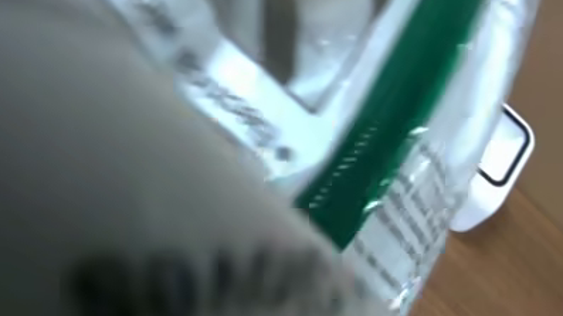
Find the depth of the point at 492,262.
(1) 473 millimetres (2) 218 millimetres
1

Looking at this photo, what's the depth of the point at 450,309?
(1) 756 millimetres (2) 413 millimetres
2

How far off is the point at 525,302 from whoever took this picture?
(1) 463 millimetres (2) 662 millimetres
1

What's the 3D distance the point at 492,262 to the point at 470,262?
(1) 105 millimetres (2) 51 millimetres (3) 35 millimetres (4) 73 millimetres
3

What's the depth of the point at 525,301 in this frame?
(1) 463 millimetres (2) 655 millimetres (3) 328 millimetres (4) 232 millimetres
1

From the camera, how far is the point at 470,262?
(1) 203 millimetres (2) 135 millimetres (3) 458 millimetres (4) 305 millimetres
3

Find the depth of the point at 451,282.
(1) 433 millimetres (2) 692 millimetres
1

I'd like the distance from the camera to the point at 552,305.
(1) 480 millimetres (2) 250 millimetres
1

